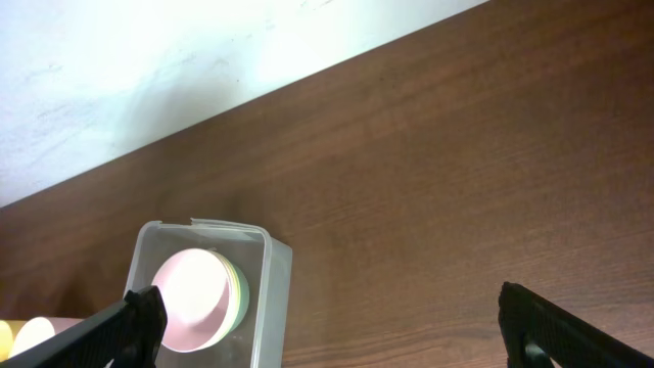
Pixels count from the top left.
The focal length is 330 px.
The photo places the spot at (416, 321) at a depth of 38.3 cm.
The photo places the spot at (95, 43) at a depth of 40.9 cm.
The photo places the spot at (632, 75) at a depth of 39.2 cm.
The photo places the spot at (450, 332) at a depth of 37.0 cm.
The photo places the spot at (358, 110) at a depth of 49.0 cm.
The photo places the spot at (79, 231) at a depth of 58.8 cm.
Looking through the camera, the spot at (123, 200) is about 57.8 cm away.
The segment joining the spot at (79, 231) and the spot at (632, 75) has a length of 85.7 cm.
